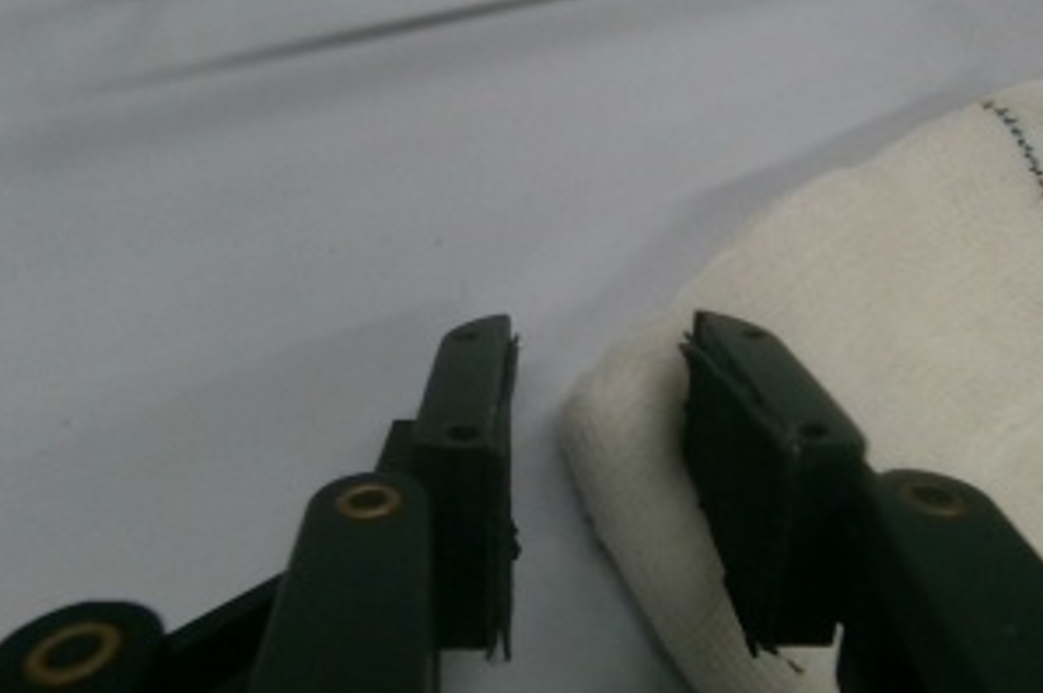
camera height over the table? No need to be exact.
It's 106 mm up.
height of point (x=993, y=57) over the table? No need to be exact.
It's 0 mm up.
